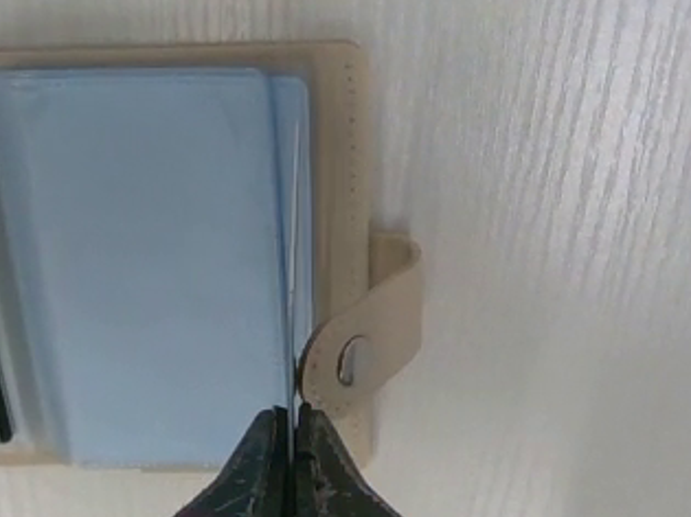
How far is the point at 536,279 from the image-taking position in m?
0.19

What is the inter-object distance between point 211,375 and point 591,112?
102 mm

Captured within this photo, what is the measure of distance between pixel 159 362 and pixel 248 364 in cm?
2.2

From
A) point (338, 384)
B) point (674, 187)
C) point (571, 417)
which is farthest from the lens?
point (571, 417)

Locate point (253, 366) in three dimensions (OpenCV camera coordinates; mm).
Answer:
(-21, 25, 198)

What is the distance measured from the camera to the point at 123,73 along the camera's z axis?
178 mm

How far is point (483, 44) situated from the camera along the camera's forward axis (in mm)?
176

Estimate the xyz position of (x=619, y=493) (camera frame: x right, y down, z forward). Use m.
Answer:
(0.068, 0.059, 0.213)

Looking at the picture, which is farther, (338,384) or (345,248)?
(345,248)

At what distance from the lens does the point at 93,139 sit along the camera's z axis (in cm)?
18.3

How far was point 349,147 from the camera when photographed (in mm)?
184

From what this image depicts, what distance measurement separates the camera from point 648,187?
7.27 inches

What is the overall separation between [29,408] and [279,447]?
11.4cm

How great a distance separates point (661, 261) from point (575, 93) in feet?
0.14

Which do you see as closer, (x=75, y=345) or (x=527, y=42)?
(x=527, y=42)

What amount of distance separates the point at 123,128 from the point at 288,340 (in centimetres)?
5.9

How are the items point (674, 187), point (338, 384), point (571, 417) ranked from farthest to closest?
1. point (571, 417)
2. point (674, 187)
3. point (338, 384)

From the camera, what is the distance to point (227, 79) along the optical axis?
175 millimetres

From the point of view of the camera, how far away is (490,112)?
0.18 metres

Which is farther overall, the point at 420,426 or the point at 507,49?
the point at 420,426

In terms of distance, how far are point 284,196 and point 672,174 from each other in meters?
0.08

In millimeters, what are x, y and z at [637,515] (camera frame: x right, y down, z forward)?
(73, 65, 215)

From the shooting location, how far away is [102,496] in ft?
0.73
